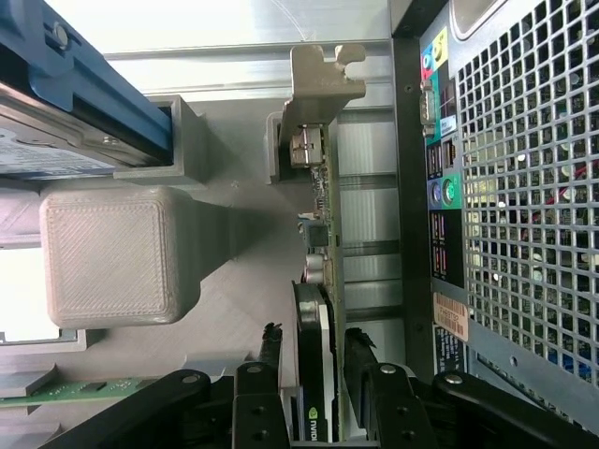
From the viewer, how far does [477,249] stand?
0.508ft

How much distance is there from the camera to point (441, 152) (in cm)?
18.3

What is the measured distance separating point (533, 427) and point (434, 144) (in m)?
0.14

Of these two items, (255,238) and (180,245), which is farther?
(255,238)

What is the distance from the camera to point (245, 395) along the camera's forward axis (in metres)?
0.09

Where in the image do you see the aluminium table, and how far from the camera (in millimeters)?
(225,27), 215 millimeters

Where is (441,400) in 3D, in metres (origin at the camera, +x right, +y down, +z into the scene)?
(0.037, 0.045, 0.096)

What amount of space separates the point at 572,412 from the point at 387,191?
139mm

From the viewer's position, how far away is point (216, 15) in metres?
0.21

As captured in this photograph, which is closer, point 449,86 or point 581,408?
point 581,408

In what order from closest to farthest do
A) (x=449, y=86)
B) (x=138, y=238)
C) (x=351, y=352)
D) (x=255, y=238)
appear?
(x=138, y=238) → (x=351, y=352) → (x=449, y=86) → (x=255, y=238)

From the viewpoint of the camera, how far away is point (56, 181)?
20.5 cm

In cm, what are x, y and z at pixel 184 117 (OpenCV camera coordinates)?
(-5.5, -5.4, 17.7)

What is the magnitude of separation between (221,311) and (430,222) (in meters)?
0.13

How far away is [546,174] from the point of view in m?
0.11

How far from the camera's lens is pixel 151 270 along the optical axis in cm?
7.2

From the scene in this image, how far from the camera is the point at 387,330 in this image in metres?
0.22

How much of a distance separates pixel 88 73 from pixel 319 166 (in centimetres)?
8.0
